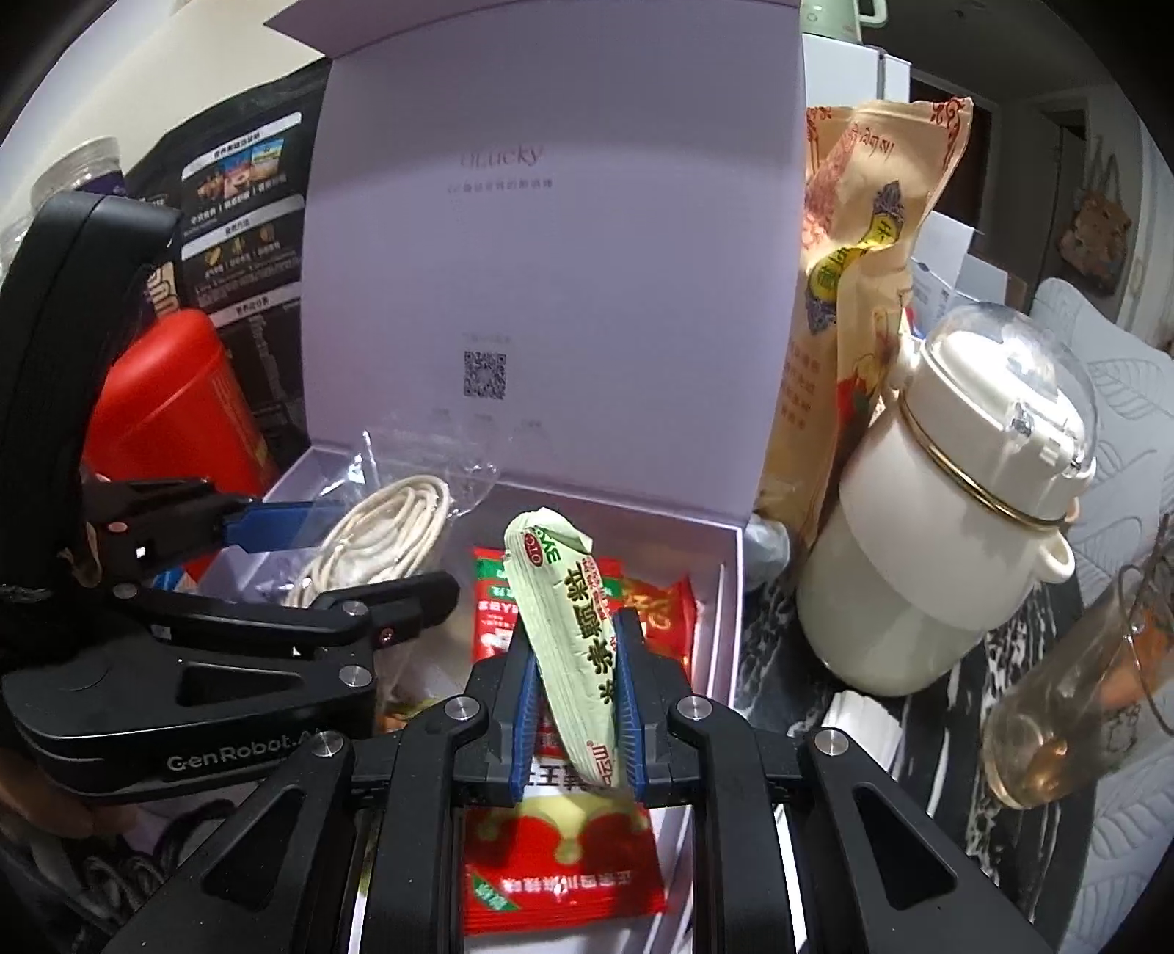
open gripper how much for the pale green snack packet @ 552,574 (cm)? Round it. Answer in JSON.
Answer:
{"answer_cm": 2}
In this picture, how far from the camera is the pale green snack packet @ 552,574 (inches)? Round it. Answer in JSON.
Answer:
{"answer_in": 4}
